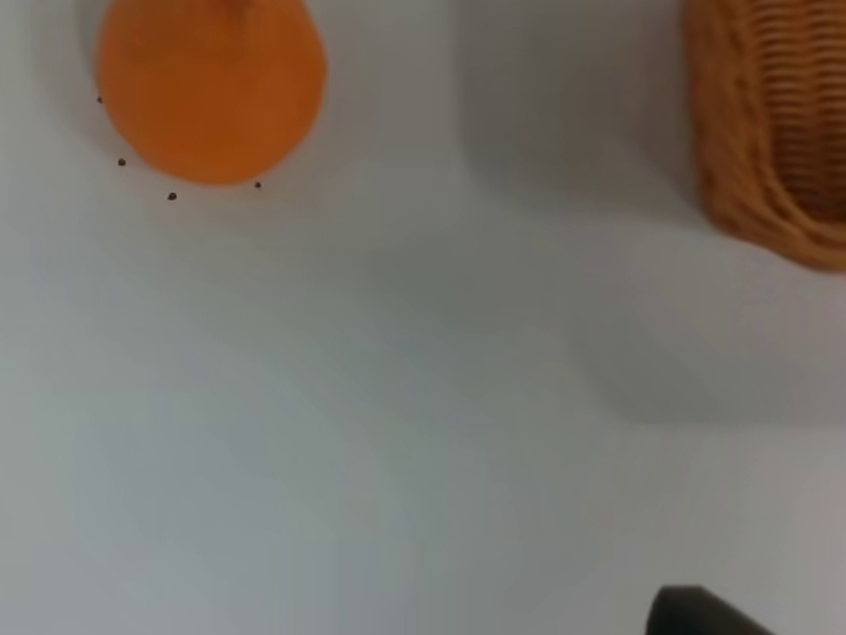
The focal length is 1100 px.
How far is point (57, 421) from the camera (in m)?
0.415
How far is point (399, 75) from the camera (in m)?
0.447
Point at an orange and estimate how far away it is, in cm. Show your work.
Position in the image: (211, 71)
Edge pixels: (95, 72), (326, 72)
Span in the image = 326 - 95 = 231 px
True span ≈ 8.9 cm
Depth = focal length * true span / span in the image = 1100 * 8.9 / 231 = 42.4 cm
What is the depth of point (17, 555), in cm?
40.7
